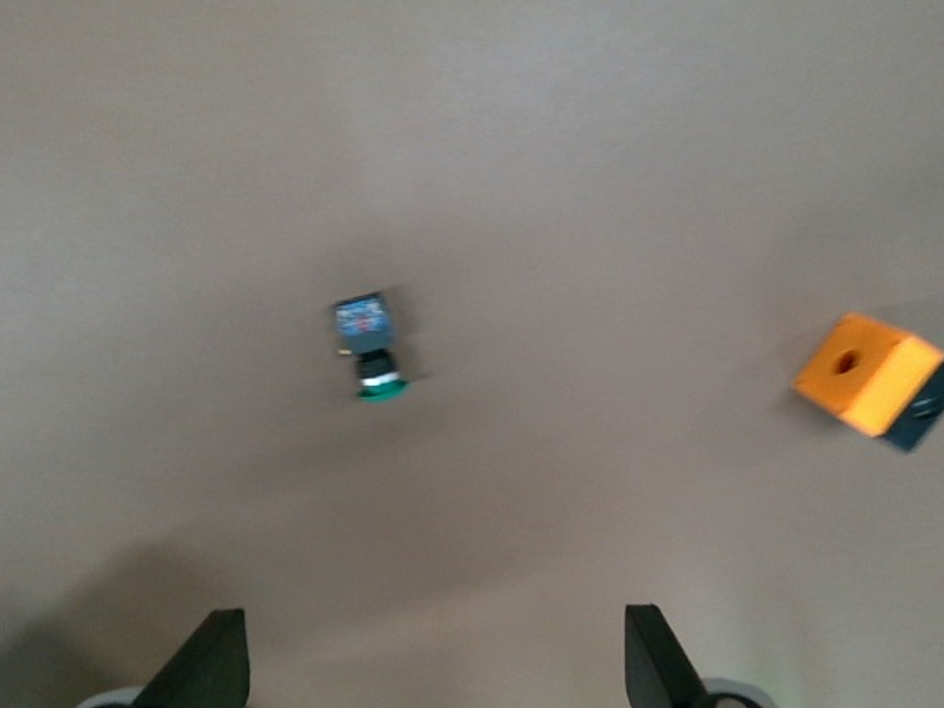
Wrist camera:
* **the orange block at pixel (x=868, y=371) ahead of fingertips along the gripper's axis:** 0.301 metres.
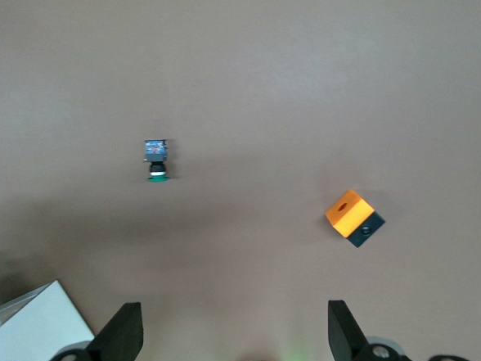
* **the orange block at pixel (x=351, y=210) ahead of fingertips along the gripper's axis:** 0.397 metres.
